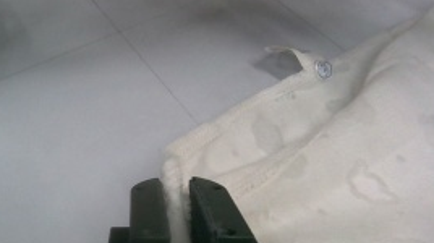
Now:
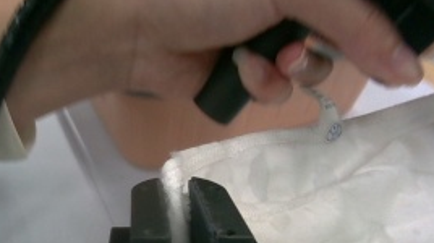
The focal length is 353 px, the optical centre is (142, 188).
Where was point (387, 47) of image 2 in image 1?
out of view
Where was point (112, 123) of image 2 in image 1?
out of view
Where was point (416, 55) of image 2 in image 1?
out of view
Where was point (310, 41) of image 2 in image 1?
out of view
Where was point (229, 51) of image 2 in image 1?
out of view
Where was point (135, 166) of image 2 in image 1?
out of view
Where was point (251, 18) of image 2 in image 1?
out of view
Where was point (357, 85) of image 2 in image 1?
out of view
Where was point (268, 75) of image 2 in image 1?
out of view
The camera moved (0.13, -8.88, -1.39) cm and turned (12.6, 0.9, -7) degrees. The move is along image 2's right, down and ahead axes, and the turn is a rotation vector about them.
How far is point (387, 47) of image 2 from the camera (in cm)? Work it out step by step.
Match in image 1: out of view, so can't triangulate
Depth: about 14.7 cm
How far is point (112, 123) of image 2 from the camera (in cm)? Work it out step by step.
Match in image 1: out of view, so can't triangulate
Depth: about 28.7 cm
